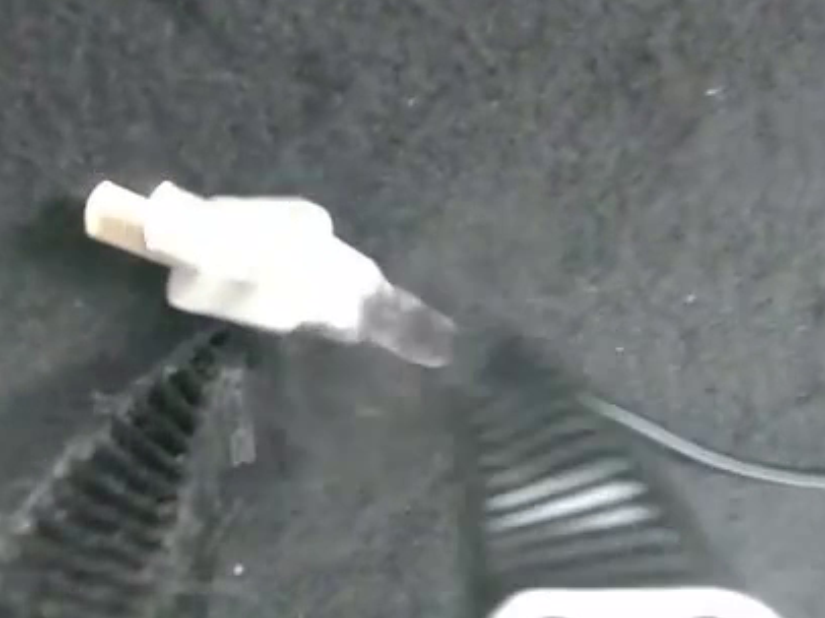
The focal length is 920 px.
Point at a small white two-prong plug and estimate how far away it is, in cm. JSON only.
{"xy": [250, 263], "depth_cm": 10.8}
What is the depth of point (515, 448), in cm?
10.1
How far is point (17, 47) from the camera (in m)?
0.10
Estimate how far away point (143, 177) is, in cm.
11.3
